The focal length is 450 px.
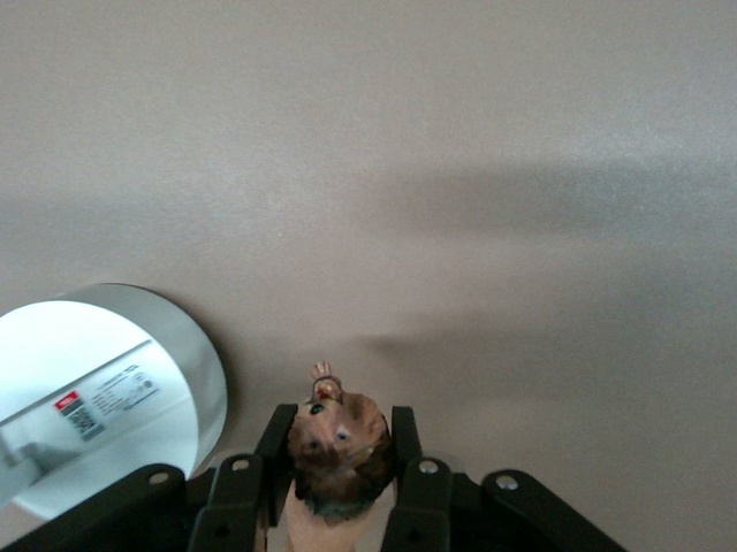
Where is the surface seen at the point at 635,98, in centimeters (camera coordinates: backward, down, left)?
(-19.9, -8.2, -11.8)

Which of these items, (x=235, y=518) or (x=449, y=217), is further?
(x=449, y=217)

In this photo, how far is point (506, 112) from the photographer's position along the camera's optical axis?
0.665 feet

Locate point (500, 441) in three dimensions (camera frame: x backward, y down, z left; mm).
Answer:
(-233, 84, -67)

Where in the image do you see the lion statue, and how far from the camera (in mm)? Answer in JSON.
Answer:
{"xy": [334, 454], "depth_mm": 123}

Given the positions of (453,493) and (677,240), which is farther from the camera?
(677,240)

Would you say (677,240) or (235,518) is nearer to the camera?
(235,518)

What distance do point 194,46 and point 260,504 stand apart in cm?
19.8

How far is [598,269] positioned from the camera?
8.43 inches

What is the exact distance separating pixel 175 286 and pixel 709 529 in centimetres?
30.9

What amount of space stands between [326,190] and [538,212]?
0.101m

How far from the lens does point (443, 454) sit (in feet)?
0.775

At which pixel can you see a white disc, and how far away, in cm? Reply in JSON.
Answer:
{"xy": [109, 385], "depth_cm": 21.1}

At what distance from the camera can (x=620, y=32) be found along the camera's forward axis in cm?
19.4

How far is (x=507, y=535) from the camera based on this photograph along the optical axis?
4.00 inches

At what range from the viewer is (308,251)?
0.220 metres

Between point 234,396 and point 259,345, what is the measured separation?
0.033m

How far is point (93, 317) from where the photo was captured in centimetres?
19.8

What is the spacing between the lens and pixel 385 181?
21.1 cm
